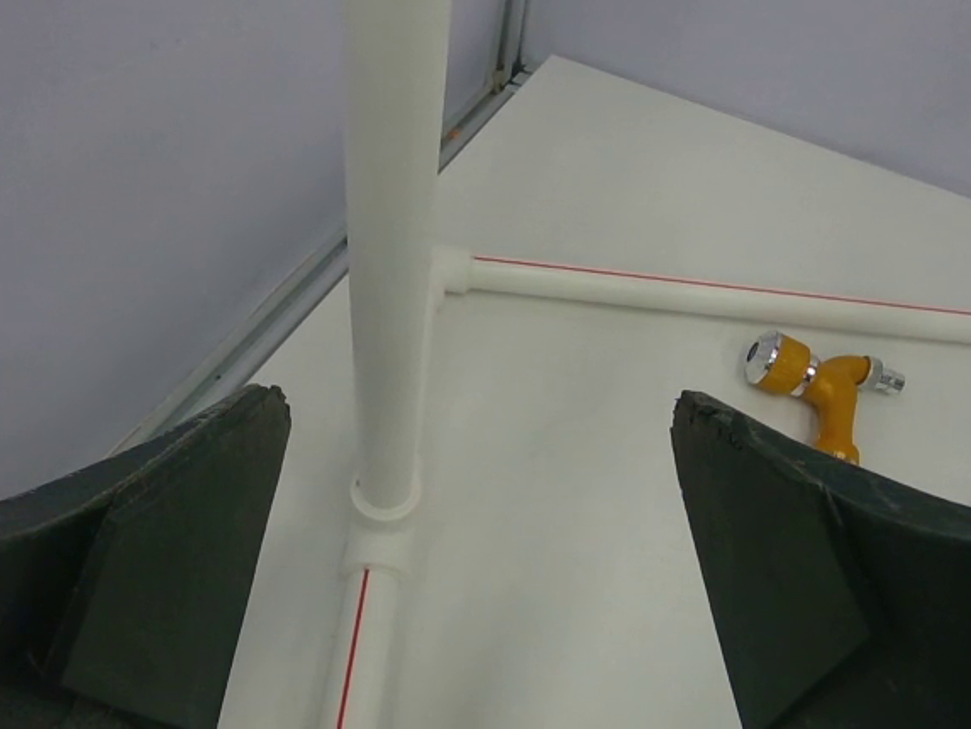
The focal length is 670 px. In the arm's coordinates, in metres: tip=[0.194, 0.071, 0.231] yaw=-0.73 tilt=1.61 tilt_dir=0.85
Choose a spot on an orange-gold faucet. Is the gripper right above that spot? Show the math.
Orange-gold faucet: at (814, 383)
Where the gripper would land: (432, 673)
Error right in the image ≈ 0.234 m
Error up in the image ≈ 0.168 m
Image right, in the arm's axes = (cos(yaw), sin(yaw)) = (cos(-0.73), sin(-0.73)) = (0.745, -0.667)
Image up, in the arm's axes = (-sin(yaw), cos(yaw)) = (0.667, 0.745)
Move = error right × image right + error up × image up = 0.234 × (0.745, -0.667) + 0.168 × (0.667, 0.745) = (0.286, -0.031) m
New position = tip + move = (0.194, 0.071) + (0.286, -0.031) = (0.480, 0.040) m
Length of the move = √(0.286² + (-0.031)²) = 0.288 m
Lined up (within 0.02 m)? 0.288 ≥ 0.02, so no
